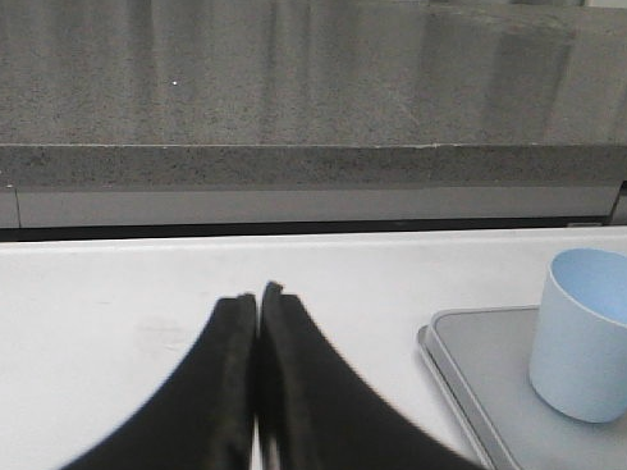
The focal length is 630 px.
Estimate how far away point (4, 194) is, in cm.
54.5
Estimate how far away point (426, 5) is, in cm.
112.6
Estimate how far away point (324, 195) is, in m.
0.597
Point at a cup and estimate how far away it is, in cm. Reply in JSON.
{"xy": [598, 351], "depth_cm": 34.3}
